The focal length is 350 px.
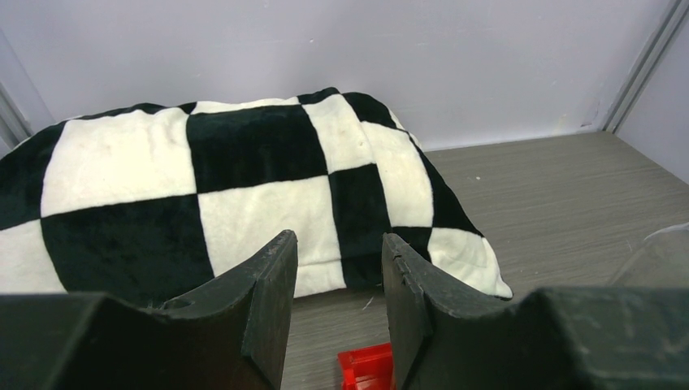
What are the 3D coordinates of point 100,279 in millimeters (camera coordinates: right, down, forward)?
(-257, 86, 366)

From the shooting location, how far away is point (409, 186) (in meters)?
0.428

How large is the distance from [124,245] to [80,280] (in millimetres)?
60

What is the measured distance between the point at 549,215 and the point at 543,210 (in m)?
0.014

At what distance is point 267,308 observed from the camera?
3.60 inches

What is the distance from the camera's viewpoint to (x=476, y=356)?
0.053 metres

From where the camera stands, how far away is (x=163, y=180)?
372mm

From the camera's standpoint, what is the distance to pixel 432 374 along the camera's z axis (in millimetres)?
67

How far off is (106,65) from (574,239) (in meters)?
0.794

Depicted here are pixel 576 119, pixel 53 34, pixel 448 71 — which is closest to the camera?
pixel 53 34

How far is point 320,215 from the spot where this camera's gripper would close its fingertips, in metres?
0.253

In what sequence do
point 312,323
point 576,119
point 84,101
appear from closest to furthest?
1. point 312,323
2. point 84,101
3. point 576,119

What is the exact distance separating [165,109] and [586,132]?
88.3 cm

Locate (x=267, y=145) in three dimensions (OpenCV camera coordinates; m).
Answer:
(-0.089, -0.060, 0.409)

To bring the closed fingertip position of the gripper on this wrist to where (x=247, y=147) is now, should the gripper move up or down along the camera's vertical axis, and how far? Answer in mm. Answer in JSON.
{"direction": "up", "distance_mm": 75}

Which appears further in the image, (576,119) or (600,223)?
(576,119)

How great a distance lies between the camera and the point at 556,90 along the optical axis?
29.60 inches

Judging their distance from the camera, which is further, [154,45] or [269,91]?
[269,91]

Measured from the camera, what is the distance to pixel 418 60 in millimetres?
645

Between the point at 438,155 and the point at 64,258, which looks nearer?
the point at 64,258

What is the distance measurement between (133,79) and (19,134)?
0.201 metres

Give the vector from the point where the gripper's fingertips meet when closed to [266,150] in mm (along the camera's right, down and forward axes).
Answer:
(-87, -71, 256)

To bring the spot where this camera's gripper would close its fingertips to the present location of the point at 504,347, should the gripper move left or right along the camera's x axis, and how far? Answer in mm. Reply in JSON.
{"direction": "right", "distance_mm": 23}

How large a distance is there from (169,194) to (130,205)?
0.039m

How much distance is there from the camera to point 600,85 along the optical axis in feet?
2.520

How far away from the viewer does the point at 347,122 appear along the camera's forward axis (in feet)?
1.468

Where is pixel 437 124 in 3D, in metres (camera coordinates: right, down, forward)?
(0.198, -0.154, 0.744)
